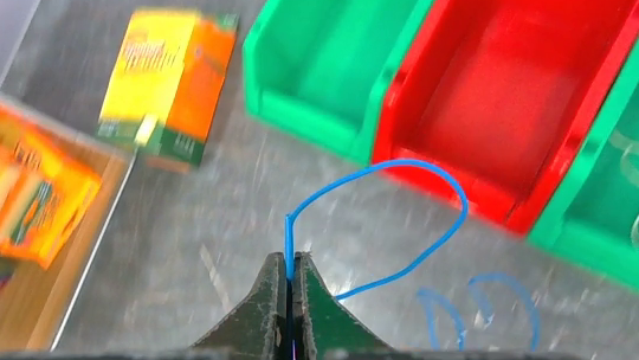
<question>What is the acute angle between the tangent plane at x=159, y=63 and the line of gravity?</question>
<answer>88 deg</answer>
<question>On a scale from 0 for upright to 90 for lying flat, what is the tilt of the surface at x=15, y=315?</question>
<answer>88 deg</answer>
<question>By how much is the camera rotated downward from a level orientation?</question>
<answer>68 deg</answer>
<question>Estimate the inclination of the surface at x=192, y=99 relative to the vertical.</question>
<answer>1 deg</answer>
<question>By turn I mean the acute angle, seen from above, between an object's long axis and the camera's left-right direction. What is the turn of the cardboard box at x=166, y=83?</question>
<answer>76 deg</answer>
